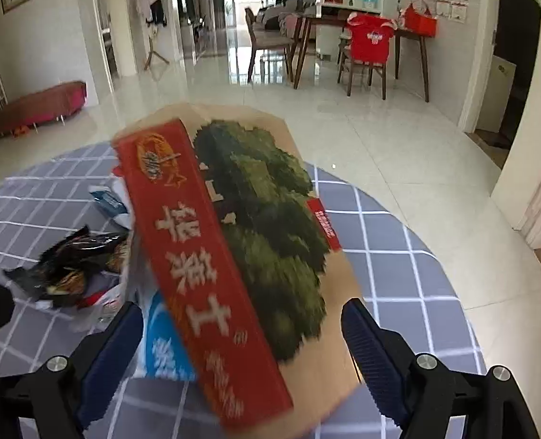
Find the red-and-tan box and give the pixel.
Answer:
[255, 241]

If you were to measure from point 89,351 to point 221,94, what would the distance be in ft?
8.44

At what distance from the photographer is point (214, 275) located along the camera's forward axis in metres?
0.10

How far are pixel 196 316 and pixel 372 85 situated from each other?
3.13 meters

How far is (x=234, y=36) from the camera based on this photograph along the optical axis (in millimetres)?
4020

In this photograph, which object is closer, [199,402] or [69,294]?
[199,402]

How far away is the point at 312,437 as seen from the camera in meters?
0.10

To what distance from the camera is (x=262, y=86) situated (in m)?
2.51

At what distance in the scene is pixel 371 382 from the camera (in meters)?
0.07

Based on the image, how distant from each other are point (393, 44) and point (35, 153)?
377.3cm

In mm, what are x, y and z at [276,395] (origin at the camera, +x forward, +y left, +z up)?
(93, -4, -64)

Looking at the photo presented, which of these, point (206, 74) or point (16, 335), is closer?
point (16, 335)

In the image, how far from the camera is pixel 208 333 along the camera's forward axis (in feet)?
0.31

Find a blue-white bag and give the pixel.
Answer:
(165, 350)

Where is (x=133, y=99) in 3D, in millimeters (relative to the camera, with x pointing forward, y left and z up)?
(2397, 1272, 1155)

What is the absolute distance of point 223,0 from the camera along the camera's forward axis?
381.8 cm

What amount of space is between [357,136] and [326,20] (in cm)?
123.8

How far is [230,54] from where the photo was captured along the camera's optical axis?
144.14 inches

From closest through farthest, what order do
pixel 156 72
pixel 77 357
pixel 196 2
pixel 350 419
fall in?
1. pixel 77 357
2. pixel 350 419
3. pixel 156 72
4. pixel 196 2
